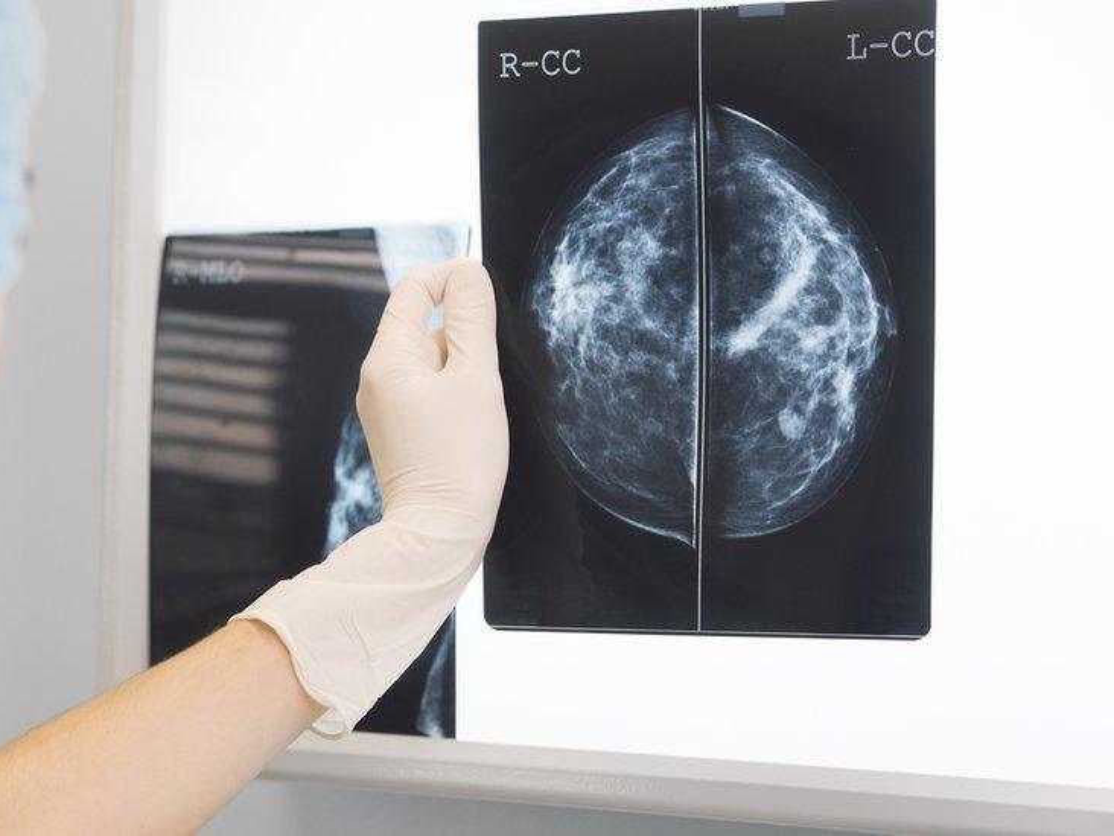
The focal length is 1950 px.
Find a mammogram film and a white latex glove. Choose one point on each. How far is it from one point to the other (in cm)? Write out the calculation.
Mammogram film: pixel (273, 431), depth ~ 99.0 cm
White latex glove: pixel (422, 498), depth ~ 92.9 cm
Gap across the image ~ 8.0 cm
Depth gap = 99.0 - 92.9 = 6.1 cm
Distance = sqrt(gap across the image**2 + depth gap**2) = sqrt(8.0**2 + 6.1**2) = 10.1 cm
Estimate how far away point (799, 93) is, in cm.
92.3
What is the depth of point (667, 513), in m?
0.94
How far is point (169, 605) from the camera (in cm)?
100.6
